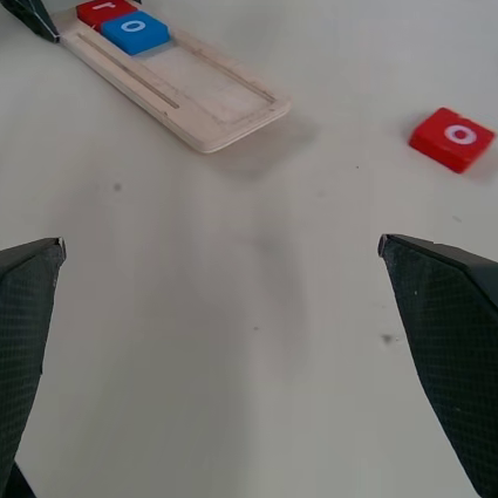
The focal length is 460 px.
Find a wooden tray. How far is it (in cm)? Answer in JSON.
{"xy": [204, 96], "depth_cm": 25.9}
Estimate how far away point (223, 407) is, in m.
0.161
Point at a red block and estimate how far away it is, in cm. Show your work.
Pixel: (449, 137)
Edge pixels: (423, 123), (479, 155)
Size in pixels = sqrt((479 - 423)**2 + (155 - 123)**2) = 64 px
Real size ~ 3.1 cm
Depth = focal length * real size / size in pixels = 460 * 3.1 / 64 = 22.3 cm
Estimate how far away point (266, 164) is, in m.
0.232
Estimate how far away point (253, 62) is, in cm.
28.8
